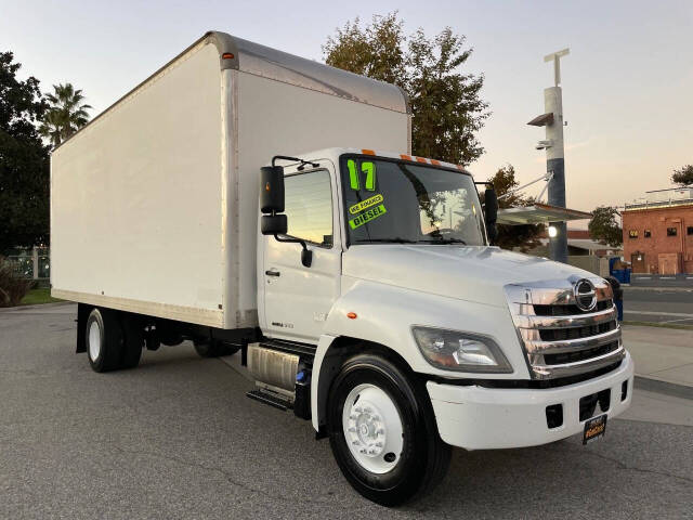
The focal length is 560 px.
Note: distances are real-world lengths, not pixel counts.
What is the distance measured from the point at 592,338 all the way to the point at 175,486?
306cm

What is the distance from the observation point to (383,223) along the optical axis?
14.5 ft

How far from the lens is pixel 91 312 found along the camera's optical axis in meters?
8.52

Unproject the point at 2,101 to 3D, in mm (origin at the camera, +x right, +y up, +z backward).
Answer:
(-20341, 9386, -33344)

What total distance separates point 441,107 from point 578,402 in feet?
46.0

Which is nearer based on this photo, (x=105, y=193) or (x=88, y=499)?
(x=88, y=499)

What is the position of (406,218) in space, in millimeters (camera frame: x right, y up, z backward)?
(482, 334, -4516)

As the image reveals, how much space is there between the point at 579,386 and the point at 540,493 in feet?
3.12

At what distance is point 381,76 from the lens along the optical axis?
54.1 feet

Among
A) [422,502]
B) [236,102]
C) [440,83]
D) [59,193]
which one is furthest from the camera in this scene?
[440,83]

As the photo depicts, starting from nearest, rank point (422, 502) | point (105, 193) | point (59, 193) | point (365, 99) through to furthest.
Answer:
point (422, 502) → point (365, 99) → point (105, 193) → point (59, 193)

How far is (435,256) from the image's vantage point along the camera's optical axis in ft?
13.0

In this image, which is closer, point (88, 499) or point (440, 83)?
point (88, 499)

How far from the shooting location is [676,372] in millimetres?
7367

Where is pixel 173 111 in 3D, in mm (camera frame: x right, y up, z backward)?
(-1824, 1573, -5953)

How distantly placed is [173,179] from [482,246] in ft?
10.8

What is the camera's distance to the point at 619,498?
150 inches

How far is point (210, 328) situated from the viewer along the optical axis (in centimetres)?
622

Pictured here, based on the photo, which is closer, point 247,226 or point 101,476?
point 101,476

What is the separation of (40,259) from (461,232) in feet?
114

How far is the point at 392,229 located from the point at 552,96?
9.80 meters

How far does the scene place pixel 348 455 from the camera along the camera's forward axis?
389cm

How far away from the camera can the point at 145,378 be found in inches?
307
